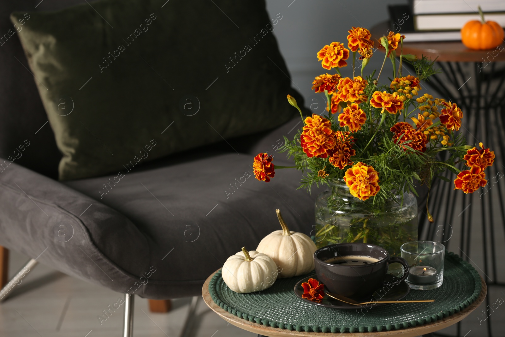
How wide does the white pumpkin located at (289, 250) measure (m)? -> 0.081
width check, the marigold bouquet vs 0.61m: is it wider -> No.
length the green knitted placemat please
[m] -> 0.348
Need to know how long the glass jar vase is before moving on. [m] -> 0.147
